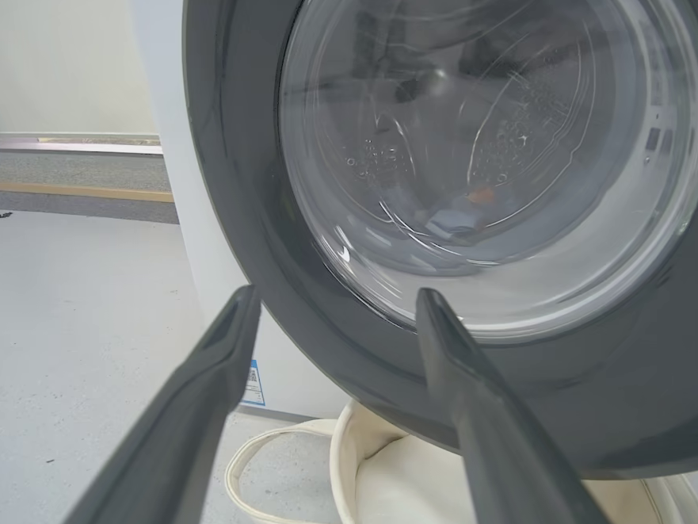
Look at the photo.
Query: Pick the farther one: the spot at pixel (x=44, y=495) or the spot at pixel (x=19, y=429).
A. the spot at pixel (x=44, y=495) B. the spot at pixel (x=19, y=429)
Result: B
Query: Estimate depth: the spot at pixel (x=49, y=65).
A. 5 feet B. 2 feet
Result: A
Query: From the camera, how far is the spot at pixel (x=63, y=185)?
A. 2 feet B. 4 feet C. 9 feet D. 18 feet
Result: B
Query: From the camera, how far is the spot at pixel (x=39, y=128)?
A. 3 feet B. 2 feet C. 6 feet D. 9 feet
Result: C
Query: Compute the norm of the vector from the spot at pixel (x=381, y=485) to the spot at pixel (x=49, y=65).
A. 6 feet B. 4 feet
Result: A
Query: So how far away from us is the spot at pixel (x=43, y=81) in this picture?
A. 5 feet B. 2 feet
Result: A
Query: Using depth, how far is the spot at pixel (x=63, y=185) from the spot at pixel (x=39, y=128), in feet?
Result: 2 feet
Query: Tell me if the spot at pixel (x=381, y=485) is nearer to the camera than 0.7 feet.
A. No B. Yes
Result: A
